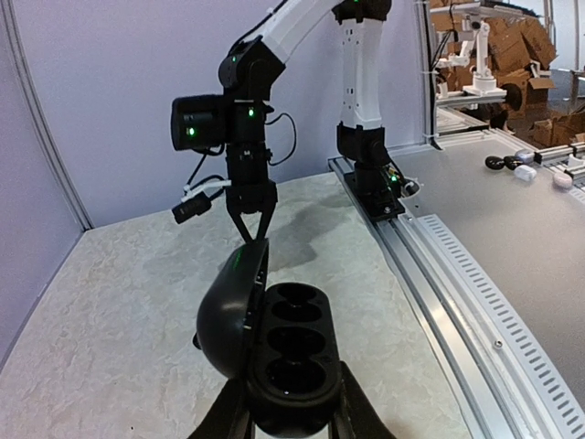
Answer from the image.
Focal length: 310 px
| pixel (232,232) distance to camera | 600 millimeters. |
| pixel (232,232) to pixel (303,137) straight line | 319 millimeters. |
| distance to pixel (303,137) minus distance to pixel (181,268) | 235 millimeters. |
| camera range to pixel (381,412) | 261 millimeters. |
